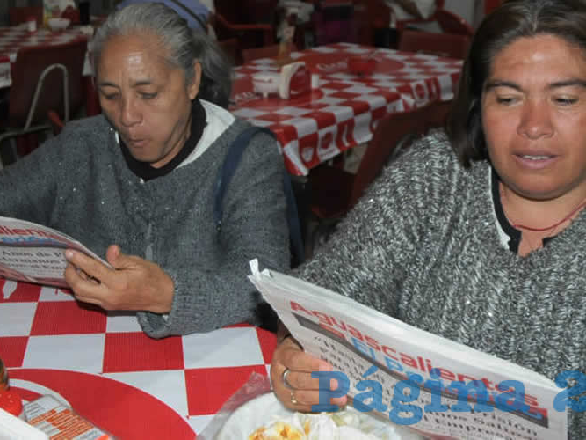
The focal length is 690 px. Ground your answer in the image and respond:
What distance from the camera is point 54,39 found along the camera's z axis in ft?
16.1

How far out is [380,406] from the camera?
108 centimetres

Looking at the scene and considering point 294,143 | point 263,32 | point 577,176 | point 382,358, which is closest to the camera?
point 382,358

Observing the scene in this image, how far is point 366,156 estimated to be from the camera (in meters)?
2.74

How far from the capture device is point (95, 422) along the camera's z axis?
1149 millimetres

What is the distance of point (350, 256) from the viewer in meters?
1.47

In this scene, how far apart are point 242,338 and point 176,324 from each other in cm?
14

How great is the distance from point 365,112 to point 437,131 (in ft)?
6.21

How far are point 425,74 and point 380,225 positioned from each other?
2.86 metres

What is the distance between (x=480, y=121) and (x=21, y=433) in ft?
3.55

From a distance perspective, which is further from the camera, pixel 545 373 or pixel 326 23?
pixel 326 23

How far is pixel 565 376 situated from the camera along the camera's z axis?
1.30m

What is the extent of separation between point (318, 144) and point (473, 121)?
1.68 metres

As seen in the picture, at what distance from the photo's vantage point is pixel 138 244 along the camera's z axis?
1.81 meters

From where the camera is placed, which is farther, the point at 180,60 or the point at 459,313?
the point at 180,60

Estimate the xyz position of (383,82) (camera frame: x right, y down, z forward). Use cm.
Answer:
(51, -77, 390)

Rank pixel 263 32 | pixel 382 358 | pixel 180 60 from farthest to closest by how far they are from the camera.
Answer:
1. pixel 263 32
2. pixel 180 60
3. pixel 382 358

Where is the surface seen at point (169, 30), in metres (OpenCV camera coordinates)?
(-0.31, -0.47, 1.71)

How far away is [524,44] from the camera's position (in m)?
1.29

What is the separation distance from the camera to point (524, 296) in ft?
4.29

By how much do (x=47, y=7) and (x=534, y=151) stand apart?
16.0 ft

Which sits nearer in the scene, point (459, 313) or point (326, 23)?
point (459, 313)

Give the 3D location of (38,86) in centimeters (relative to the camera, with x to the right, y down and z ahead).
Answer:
(-146, -76, 394)
